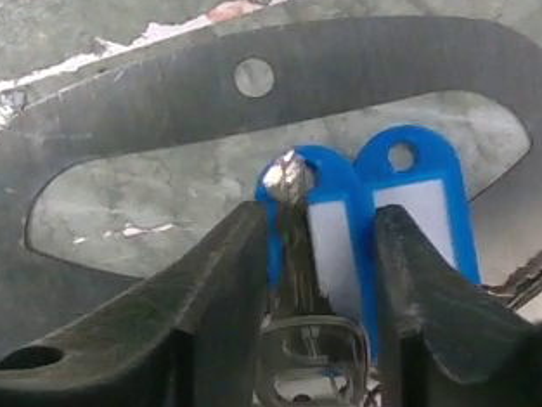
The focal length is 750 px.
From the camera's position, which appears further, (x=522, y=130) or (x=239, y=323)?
(x=522, y=130)

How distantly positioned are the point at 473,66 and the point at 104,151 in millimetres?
75

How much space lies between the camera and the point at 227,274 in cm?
10.7

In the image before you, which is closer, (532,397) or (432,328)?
(532,397)

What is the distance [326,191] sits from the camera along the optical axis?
0.15m

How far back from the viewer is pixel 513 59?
0.14 m

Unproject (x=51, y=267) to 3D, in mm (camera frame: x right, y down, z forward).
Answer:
(-44, 13, 161)

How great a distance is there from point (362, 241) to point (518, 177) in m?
0.04

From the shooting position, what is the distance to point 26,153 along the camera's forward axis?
15.4 centimetres

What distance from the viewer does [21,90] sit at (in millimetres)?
150

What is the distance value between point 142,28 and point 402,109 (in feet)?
0.17

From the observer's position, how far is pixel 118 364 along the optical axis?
7.5 cm

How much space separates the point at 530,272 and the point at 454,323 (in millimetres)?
79

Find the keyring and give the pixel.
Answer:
(123,106)

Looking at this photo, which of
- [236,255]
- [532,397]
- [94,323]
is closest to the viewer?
[532,397]

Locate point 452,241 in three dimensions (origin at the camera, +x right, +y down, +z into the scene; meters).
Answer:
(0.037, 0.008, 0.150)

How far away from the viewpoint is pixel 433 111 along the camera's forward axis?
14.7cm

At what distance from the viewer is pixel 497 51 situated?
143mm
